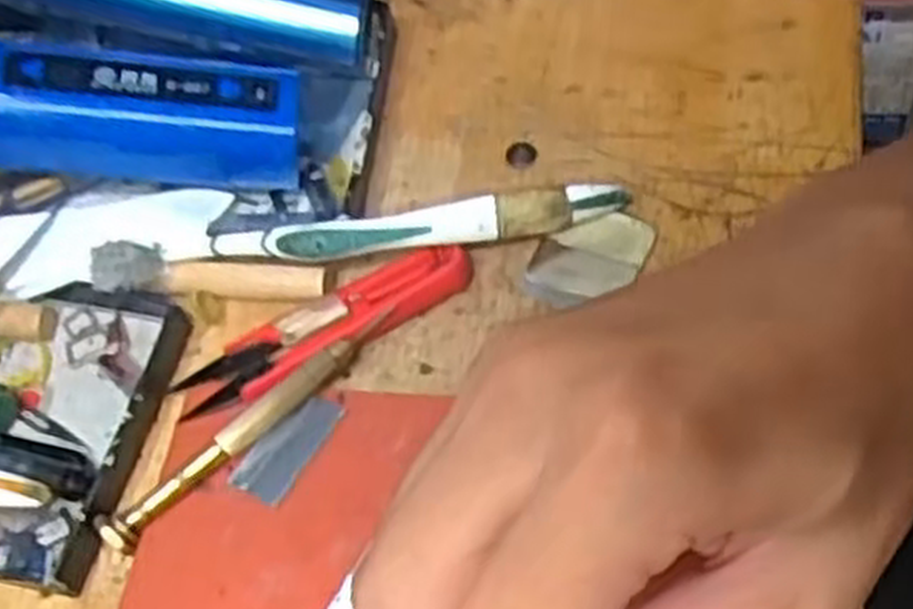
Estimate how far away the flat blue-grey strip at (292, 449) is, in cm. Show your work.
Edges: (334, 395), (248, 496)
Actual size parallel to the image plane ≈ 4.1 cm
Apparent size = √((334 − 248)² + (496 − 395)²) = 133 px
Focal length ≈ 1090 px
Distance from the camera = focal length × actual size ÷ apparent size = 1090 × 4.1 ÷ 133 = 33.6 cm
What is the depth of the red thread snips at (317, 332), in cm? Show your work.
Edges: (185, 404), (470, 255)
Actual size parallel to the image plane ≈ 10.3 cm
Apparent size = √((470 − 185)² + (404 − 255)²) = 322 px
Distance from the camera = focal length × actual size ÷ apparent size = 1090 × 10.3 ÷ 322 = 34.9 cm
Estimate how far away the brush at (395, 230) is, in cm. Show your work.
Edges: (215, 258), (630, 199)
Actual size parallel to the image plane ≈ 13.6 cm
Apparent size = √((630 − 215)² + (258 − 199)²) = 419 px
Distance from the camera = focal length × actual size ÷ apparent size = 1090 × 13.6 ÷ 419 = 35.4 cm
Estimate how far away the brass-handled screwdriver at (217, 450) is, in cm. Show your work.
Edges: (107, 549), (349, 341)
Actual size parallel to the image plane ≈ 9.6 cm
Apparent size = √((349 − 107)² + (549 − 341)²) = 319 px
Distance from the camera = focal length × actual size ÷ apparent size = 1090 × 9.6 ÷ 319 = 32.8 cm
